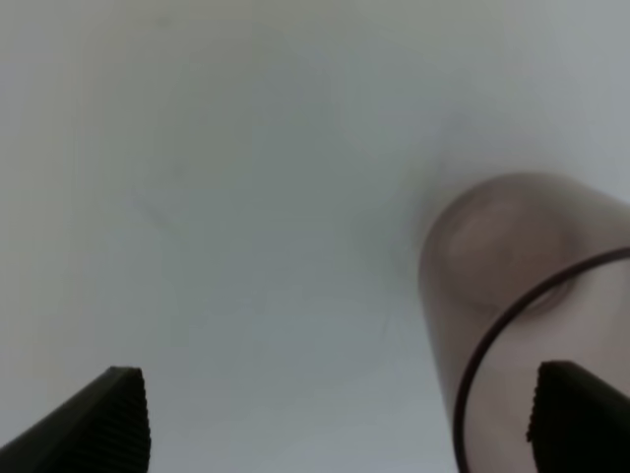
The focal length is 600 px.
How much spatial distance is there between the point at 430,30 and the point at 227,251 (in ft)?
0.32

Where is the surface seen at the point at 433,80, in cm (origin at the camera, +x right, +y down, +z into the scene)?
(3.6, -5.0, 19.0)

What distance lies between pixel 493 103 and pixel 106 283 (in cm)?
14.7

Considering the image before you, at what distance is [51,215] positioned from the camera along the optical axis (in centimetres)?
21.1

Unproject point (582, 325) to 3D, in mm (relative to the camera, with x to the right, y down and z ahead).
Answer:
(90, 29, 207)

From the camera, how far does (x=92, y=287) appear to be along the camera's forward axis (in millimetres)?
218

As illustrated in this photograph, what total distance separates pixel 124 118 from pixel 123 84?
1.1cm

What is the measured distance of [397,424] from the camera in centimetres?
22.1

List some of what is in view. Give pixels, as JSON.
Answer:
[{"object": "cup", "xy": [512, 287]}]

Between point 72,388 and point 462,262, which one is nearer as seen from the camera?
point 462,262

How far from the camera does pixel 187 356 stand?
22.2 centimetres

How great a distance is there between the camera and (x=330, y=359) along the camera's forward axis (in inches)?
8.54

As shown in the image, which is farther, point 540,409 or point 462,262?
point 462,262

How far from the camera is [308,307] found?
212 millimetres

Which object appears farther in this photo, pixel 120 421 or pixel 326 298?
pixel 326 298

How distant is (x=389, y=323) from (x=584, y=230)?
0.07m

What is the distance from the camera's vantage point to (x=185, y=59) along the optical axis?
192mm

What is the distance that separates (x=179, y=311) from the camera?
0.22 meters
